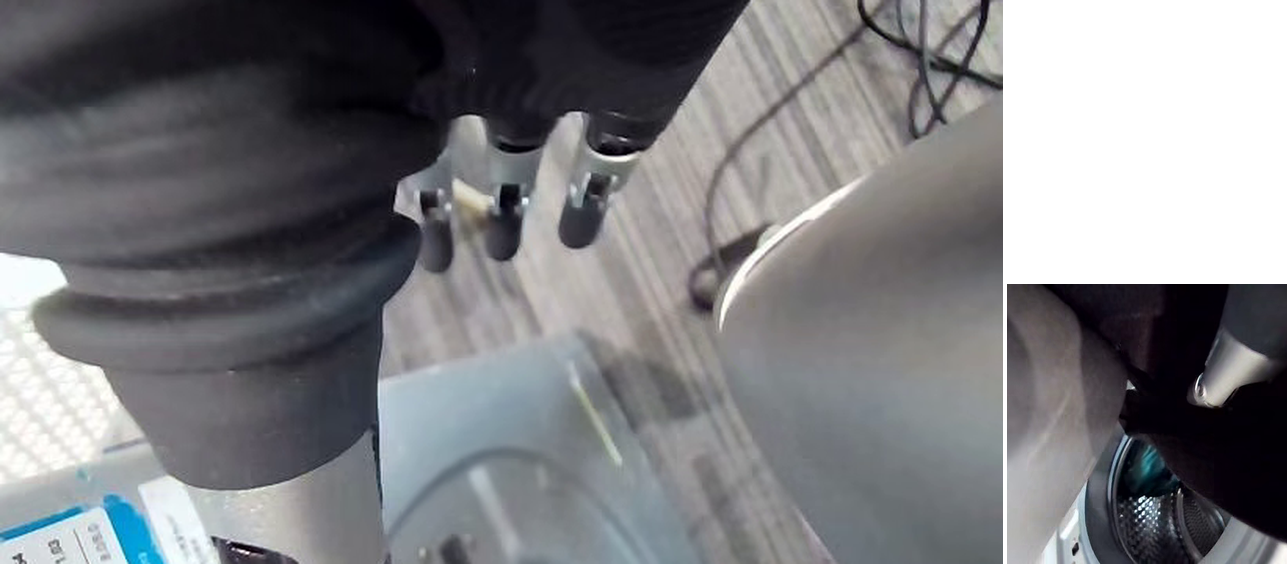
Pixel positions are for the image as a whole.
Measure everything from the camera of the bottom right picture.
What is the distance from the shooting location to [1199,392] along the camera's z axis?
7.7cm

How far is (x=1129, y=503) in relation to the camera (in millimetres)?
475

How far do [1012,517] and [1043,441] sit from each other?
0.171 ft

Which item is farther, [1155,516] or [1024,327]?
[1155,516]

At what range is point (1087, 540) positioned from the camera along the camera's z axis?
35.0 centimetres

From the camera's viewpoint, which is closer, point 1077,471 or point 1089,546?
point 1077,471

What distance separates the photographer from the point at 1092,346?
0.088 metres

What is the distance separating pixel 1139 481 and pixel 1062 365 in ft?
1.468

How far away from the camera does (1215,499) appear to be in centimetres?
6.2

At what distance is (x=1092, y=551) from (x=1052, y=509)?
0.302 meters

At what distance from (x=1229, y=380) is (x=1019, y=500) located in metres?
0.109

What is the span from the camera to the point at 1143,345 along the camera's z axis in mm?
97

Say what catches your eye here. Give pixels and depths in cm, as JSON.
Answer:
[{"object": "steel drum", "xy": [1152, 516], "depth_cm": 48.1}]

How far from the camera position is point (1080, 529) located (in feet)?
1.204

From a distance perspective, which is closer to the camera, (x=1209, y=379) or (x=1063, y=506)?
(x=1209, y=379)

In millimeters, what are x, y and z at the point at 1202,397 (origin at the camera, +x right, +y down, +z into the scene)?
(24, -12, 77)

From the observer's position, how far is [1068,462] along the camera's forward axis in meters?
0.081

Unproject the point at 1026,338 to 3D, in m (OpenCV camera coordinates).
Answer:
(-0.051, -0.037, 0.076)
